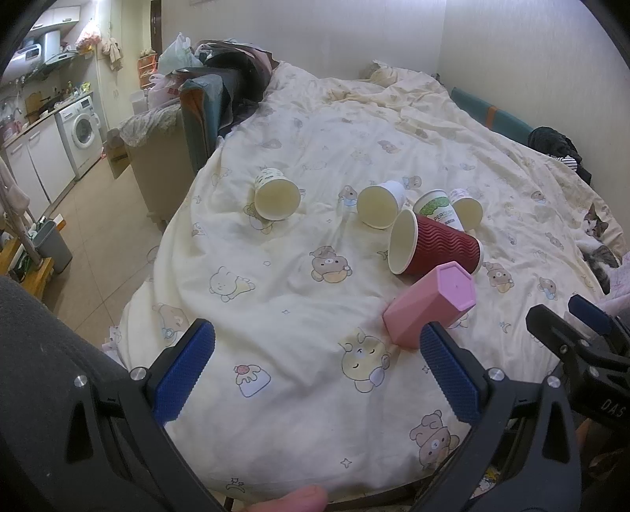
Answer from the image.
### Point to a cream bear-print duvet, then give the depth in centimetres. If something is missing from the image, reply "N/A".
[315, 275], 30.4 centimetres

